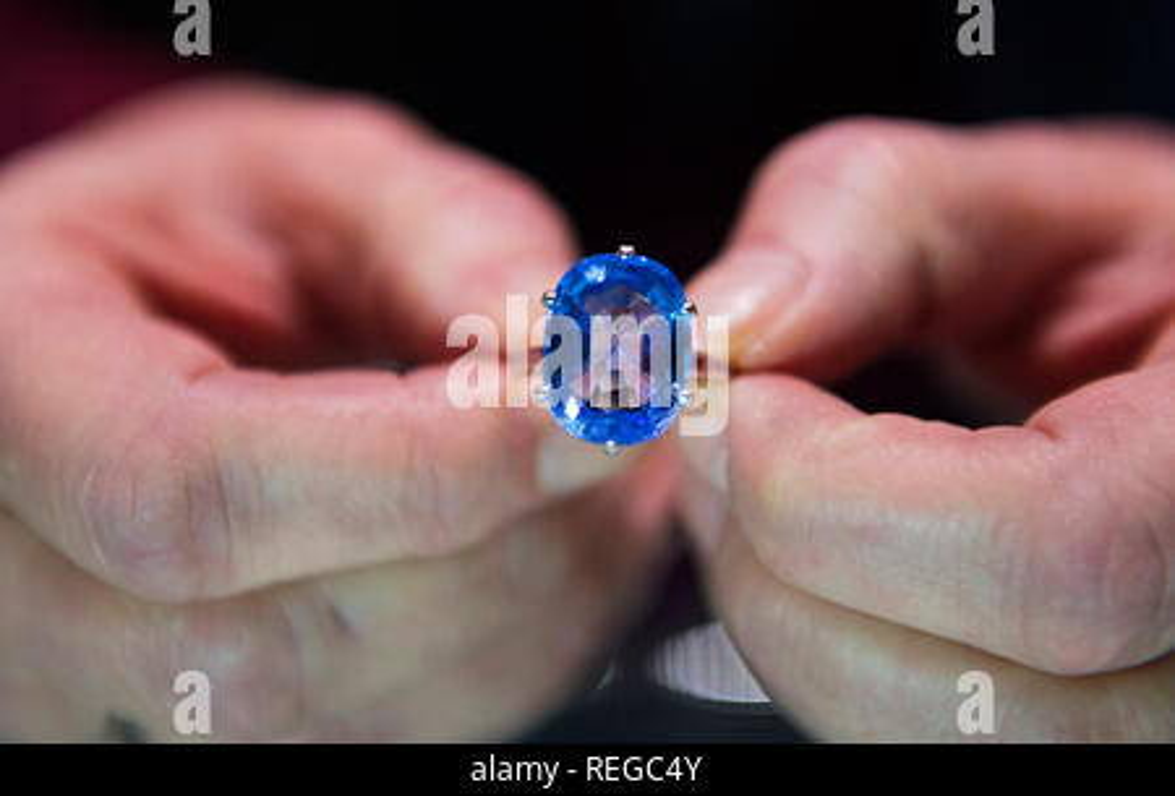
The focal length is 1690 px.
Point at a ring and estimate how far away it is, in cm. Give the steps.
Pixel: (617, 348)
Edges: (612, 452), (622, 246)
Apparent span = √((622 - 612)² + (452 - 246)²) = 206 px
Real span ≈ 1.8 cm
Distance from the camera = focal length · real span / apparent span = 1690 · 1.8 / 206 = 14.8 cm
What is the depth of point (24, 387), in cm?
15.7
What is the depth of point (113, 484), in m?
0.150
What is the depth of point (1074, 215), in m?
0.197
